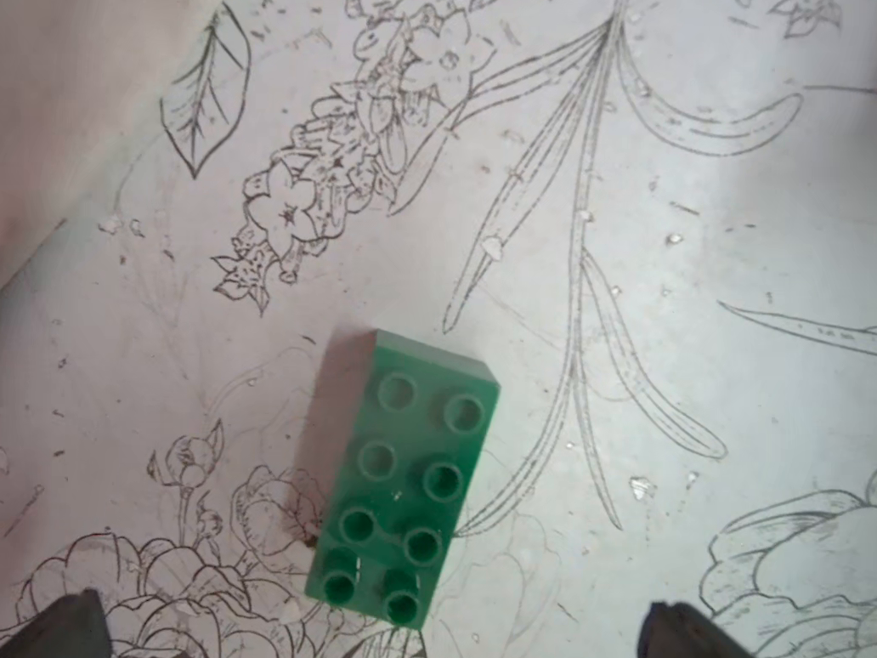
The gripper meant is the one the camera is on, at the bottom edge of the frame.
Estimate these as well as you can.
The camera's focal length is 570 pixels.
jaw tip to the dark green brick at column 405, row 481 distance: 1.8 inches
